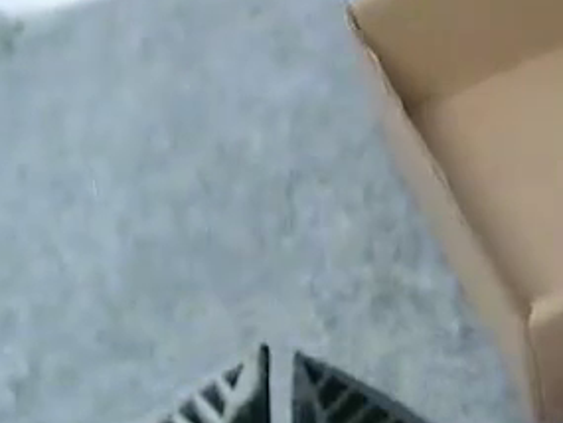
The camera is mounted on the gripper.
| the point at (481, 54) camera range | 36 cm |
| the point at (216, 6) camera range | 47 cm |
| the point at (16, 214) camera range | 41 cm |
| the point at (224, 414) camera range | 11 cm |
| the point at (293, 255) camera range | 34 cm |
